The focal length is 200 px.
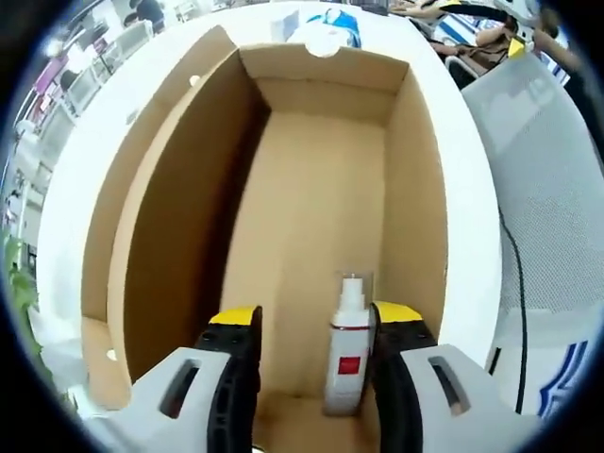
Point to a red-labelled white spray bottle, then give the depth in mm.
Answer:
(346,347), 113 mm

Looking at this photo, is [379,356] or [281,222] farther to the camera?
[281,222]

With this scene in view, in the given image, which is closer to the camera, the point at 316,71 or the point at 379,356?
the point at 379,356

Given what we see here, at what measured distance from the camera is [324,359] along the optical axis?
13.4 cm

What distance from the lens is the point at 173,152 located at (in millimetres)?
95

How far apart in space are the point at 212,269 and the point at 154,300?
0.223 feet

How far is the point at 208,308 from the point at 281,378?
3.47 inches

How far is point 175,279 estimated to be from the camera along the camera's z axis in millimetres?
107

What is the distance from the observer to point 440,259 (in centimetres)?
7.8

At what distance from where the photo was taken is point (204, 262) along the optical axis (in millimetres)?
141

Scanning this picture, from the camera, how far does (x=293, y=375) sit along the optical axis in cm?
12.9

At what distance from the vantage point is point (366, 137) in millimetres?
195

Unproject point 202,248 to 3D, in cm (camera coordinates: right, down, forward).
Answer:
(-8.4, 2.4, 13.8)

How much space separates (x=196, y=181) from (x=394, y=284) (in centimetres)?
15.6

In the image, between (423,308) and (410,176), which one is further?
(410,176)

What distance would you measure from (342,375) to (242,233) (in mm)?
137

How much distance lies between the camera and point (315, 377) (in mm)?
129

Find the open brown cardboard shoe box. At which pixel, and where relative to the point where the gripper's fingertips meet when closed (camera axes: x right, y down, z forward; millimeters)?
(311, 217), offset (4, -51, 43)

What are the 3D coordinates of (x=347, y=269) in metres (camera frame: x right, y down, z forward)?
(0.030, 0.042, 0.156)
